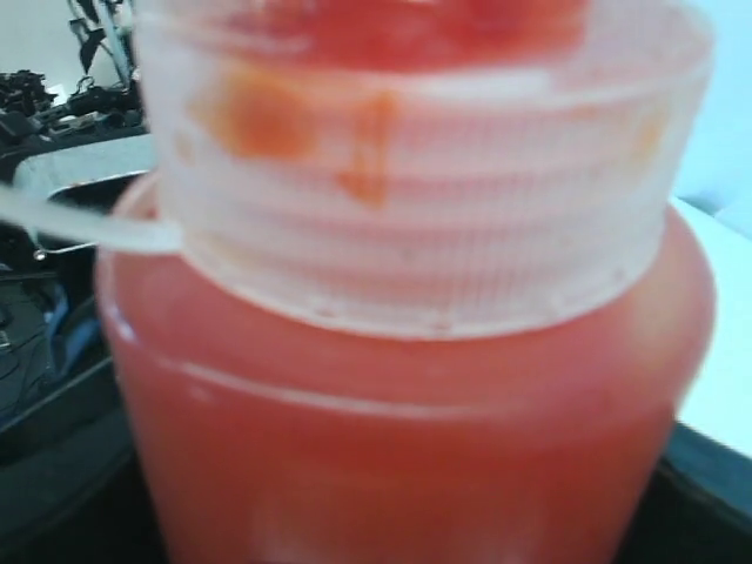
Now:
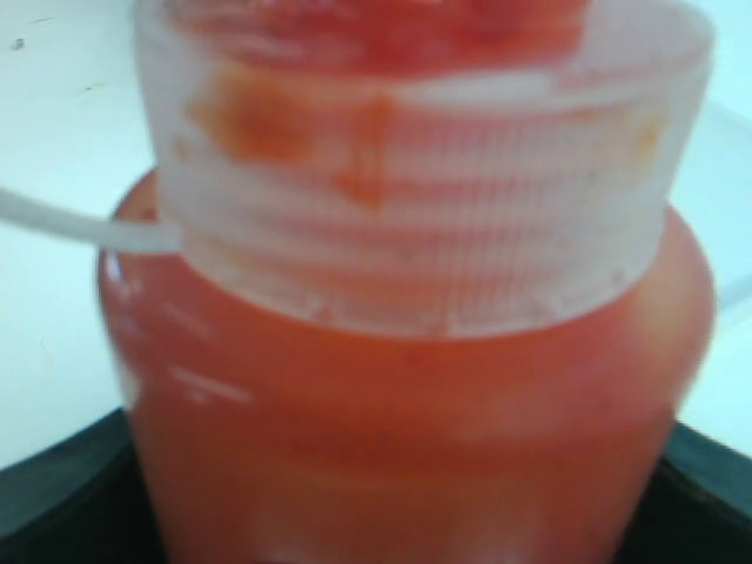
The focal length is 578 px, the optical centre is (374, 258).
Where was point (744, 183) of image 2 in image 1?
out of view
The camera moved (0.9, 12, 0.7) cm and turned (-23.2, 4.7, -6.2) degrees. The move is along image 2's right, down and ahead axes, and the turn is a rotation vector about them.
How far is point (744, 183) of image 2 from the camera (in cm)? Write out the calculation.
Match in image 1: out of view, so can't triangulate
Estimated depth ≈ 26.7 cm
